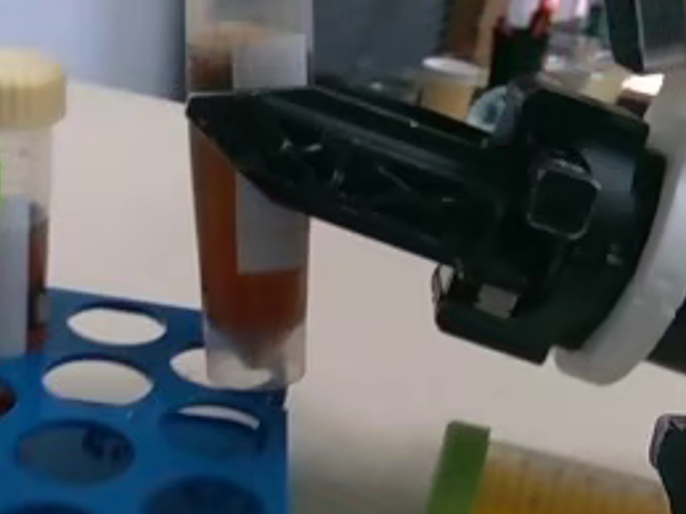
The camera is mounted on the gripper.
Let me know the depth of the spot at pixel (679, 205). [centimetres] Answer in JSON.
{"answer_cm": 23.1}
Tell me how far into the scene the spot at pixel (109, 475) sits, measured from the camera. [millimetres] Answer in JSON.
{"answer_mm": 245}
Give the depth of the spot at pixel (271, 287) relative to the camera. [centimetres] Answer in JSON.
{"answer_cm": 26.8}
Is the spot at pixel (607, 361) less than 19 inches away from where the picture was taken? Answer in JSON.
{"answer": true}
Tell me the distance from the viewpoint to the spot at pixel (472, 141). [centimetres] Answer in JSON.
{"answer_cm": 25.3}
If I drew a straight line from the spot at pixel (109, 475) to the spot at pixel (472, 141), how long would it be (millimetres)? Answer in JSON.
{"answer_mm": 117}
